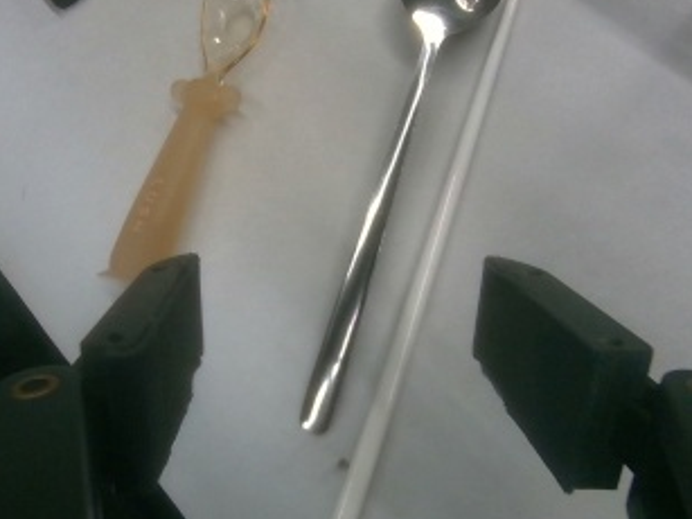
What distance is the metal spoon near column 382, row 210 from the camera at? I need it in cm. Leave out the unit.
16.6

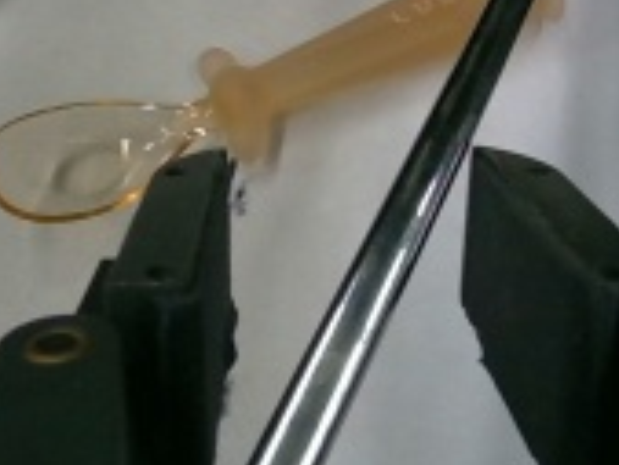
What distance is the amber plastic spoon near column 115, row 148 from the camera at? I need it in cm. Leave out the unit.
17.7

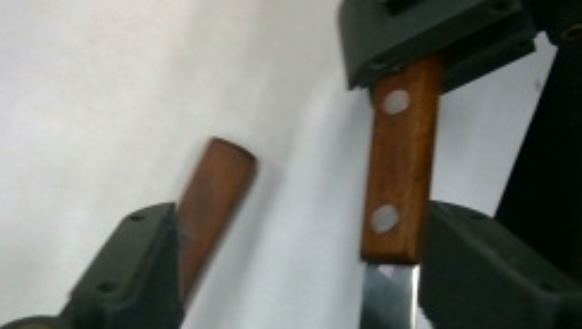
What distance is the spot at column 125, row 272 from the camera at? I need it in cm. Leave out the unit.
7.5

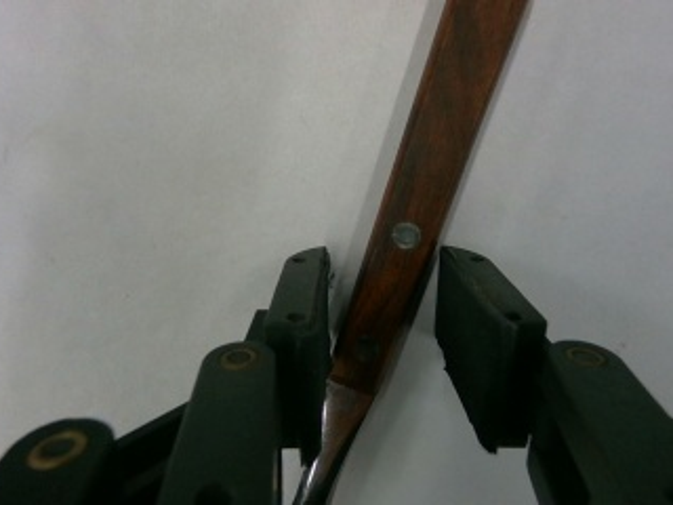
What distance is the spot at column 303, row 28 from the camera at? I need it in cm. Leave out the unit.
10.5

